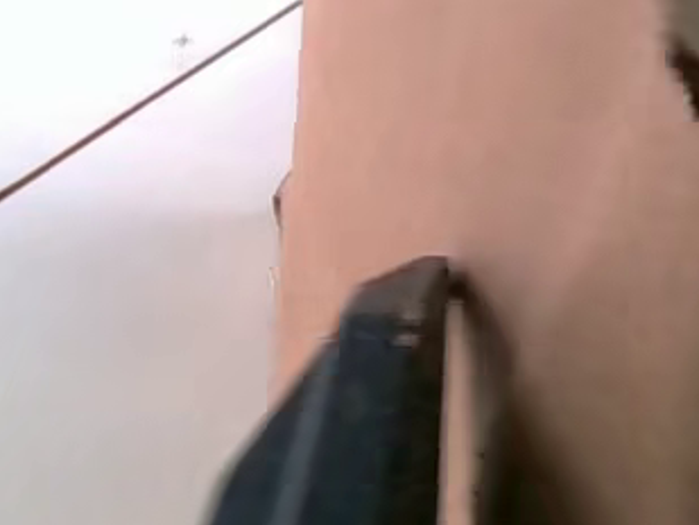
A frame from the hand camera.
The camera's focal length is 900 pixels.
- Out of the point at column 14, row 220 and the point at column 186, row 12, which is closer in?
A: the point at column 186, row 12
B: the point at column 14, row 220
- B
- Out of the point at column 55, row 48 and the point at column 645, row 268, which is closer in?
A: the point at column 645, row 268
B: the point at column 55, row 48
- A
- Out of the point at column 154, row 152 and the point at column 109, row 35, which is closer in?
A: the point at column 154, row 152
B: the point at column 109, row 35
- A
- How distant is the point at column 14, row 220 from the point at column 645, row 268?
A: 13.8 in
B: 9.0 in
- B
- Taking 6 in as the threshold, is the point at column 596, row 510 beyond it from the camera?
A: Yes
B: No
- B
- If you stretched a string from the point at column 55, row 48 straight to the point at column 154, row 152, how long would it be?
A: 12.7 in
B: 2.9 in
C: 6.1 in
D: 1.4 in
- B
